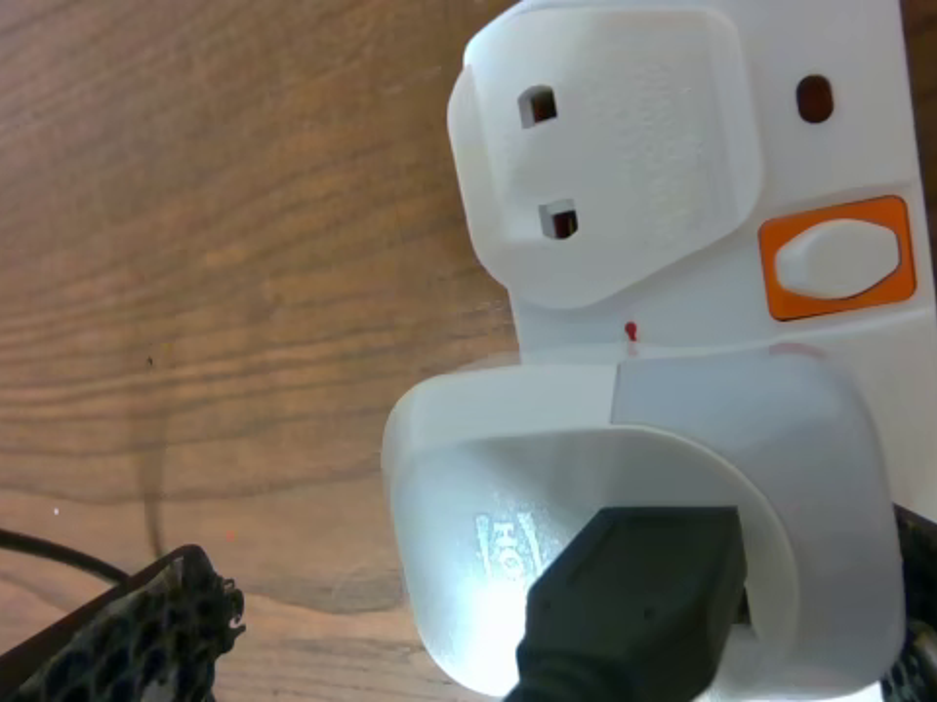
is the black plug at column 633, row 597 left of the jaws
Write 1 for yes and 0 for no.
0
